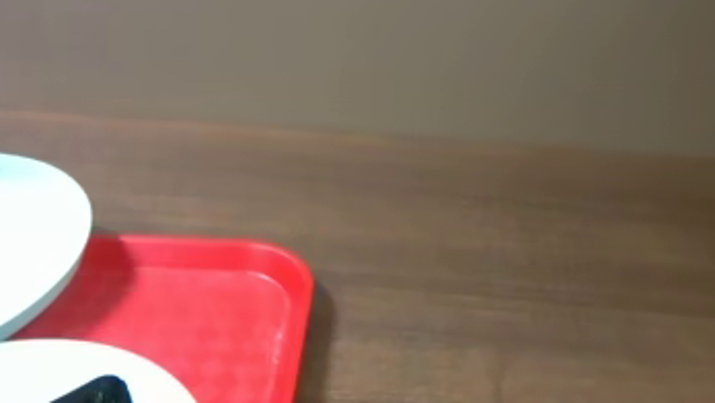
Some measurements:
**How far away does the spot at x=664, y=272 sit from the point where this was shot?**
Roughly 17.4 inches from the viewpoint.

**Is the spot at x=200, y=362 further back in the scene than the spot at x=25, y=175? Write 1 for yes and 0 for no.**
0

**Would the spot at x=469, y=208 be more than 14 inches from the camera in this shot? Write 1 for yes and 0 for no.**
1

